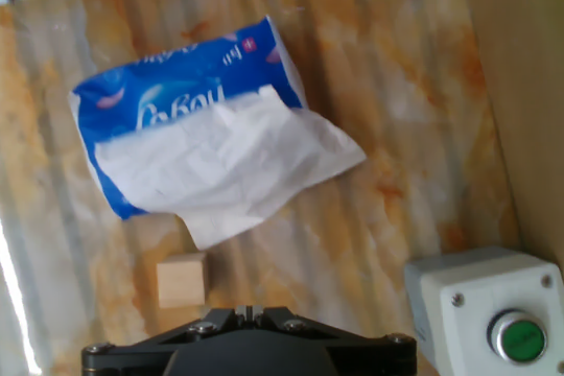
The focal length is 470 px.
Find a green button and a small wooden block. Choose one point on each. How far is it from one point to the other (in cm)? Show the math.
Green button: pixel (523, 341), depth ≈ 26.1 cm
Small wooden block: pixel (182, 281), depth ≈ 31.3 cm
Gap in the image plane ≈ 19.8 cm
Depth gap = 31.3 − 26.1 = 5.2 cm
Distance = √(gap in the image plane² + depth gap²) = √(19.8² + 5.2²) = 20.5 cm
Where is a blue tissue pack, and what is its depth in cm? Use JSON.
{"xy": [191, 124], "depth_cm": 28.4}
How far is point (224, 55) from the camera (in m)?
0.29
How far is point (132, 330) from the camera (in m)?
0.35
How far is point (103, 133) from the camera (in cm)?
29.3
